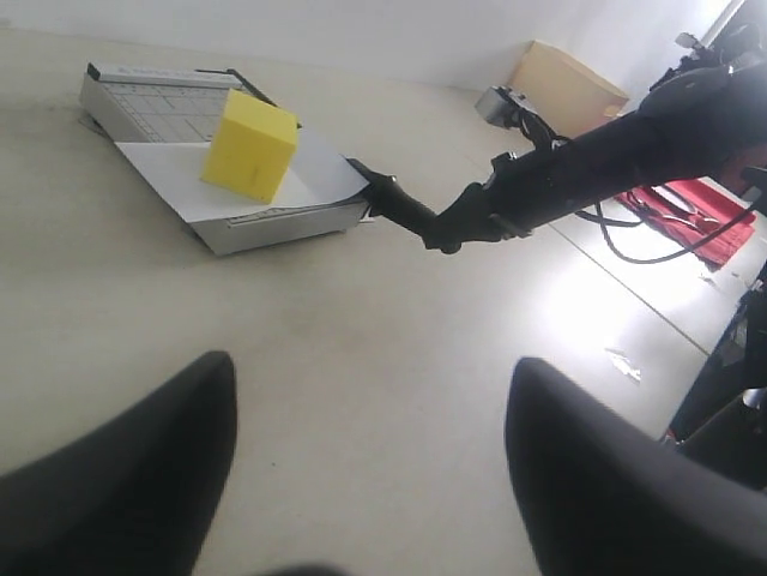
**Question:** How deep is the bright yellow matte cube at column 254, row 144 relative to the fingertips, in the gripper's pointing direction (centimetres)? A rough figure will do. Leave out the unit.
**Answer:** 36

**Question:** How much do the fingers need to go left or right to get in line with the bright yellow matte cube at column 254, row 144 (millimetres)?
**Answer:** 90 to the left

